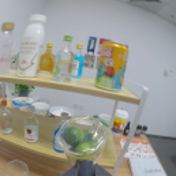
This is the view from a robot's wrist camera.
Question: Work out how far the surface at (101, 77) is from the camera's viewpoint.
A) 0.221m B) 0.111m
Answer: A

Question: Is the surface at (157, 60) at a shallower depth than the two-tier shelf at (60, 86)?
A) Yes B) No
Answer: B

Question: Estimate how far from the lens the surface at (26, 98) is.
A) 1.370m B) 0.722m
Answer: B

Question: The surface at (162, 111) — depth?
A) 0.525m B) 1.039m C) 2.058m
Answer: C

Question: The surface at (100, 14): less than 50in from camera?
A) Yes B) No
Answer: B

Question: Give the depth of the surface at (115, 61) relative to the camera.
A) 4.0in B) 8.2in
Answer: B

